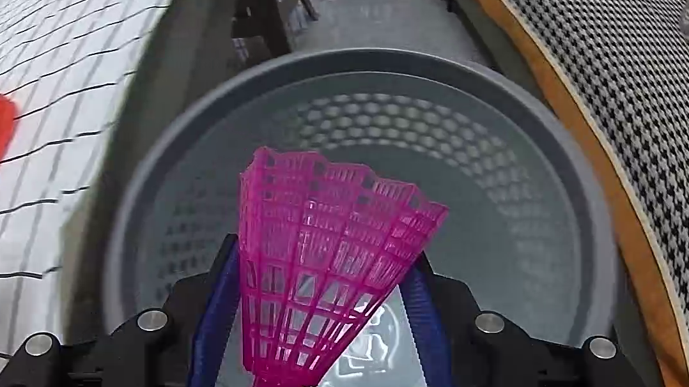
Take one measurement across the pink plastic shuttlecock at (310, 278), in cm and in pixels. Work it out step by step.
Real span ≈ 4.3 cm
Edge pixels: (239, 228), (368, 319)
Span in pixels = √((368 - 239)² + (319 - 228)²) = 158 px
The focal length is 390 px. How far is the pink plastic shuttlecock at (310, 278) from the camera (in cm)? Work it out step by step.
Depth = focal length · real span / span in pixels = 390 · 4.3 / 158 = 10.6 cm
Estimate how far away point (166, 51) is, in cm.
30.0
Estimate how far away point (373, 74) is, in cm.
26.0
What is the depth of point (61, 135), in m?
0.224
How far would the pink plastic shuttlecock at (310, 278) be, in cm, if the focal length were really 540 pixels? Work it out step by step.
Depth = focal length · real span / span in pixels = 540 · 4.3 / 158 = 14.7 cm
